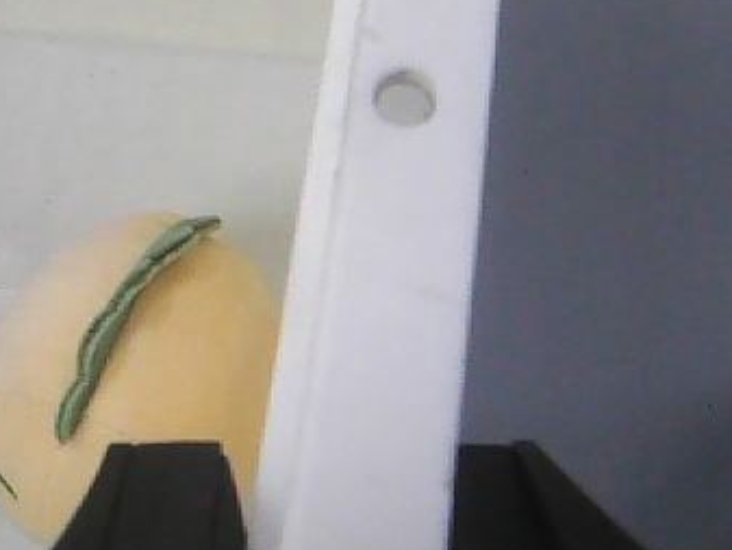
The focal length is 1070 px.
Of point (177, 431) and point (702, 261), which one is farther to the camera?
point (702, 261)

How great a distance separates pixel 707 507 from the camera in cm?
113.4

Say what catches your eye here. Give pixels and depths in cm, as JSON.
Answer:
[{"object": "pale yellow fruit", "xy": [137, 364], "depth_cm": 26.0}]

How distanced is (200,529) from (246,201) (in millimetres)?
261

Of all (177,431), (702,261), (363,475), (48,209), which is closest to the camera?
(363,475)

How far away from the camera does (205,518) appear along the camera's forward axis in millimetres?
96

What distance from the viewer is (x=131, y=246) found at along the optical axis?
27.2cm

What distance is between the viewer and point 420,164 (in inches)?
4.09

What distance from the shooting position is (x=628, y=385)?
1156 mm

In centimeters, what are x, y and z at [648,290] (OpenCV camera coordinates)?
(30.8, 1.6, 119.4)

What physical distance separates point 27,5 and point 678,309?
3.049 feet

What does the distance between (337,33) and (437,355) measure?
0.119 ft

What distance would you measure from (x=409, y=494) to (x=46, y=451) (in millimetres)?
197

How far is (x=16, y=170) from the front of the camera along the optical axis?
0.381 m

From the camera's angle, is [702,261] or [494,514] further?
[702,261]

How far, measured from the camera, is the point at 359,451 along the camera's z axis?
0.093 m

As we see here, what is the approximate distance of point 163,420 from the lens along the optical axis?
0.847 ft

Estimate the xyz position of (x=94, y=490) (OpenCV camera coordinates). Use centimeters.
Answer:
(-2.6, 2.0, 10.2)
